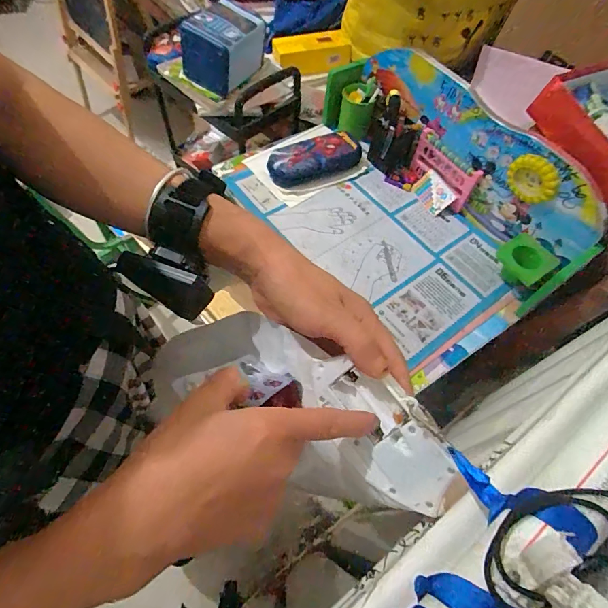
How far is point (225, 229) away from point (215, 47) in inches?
30.24

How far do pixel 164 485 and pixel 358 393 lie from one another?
0.454ft

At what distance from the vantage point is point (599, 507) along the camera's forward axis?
0.17 meters

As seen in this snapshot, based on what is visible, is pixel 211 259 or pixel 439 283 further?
pixel 439 283

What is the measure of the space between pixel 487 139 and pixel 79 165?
749 millimetres

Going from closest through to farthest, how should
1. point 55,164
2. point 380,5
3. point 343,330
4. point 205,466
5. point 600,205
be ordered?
point 205,466
point 343,330
point 55,164
point 600,205
point 380,5

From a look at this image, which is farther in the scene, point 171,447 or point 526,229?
point 526,229

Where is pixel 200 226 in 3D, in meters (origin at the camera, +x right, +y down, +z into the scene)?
(-0.072, -0.054, 0.273)

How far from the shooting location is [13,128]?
0.882 feet

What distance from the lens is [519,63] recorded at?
38.26 inches

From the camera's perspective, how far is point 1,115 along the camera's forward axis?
0.874ft

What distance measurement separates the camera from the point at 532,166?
2.307 feet

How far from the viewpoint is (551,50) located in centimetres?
92.8

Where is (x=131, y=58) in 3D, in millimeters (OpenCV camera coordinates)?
(-584, -830, 1324)

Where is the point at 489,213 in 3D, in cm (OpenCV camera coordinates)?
(39.7, -19.4, 83.7)

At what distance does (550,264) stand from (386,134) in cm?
44.5

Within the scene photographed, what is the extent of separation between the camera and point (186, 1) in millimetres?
1365

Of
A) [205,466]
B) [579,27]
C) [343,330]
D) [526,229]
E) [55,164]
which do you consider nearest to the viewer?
[205,466]

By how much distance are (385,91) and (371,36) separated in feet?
0.98

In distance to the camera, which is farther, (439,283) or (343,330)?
(439,283)

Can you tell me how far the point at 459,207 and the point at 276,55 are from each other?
0.70 m

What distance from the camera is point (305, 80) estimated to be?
1.12 meters

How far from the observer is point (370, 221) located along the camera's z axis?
2.855ft
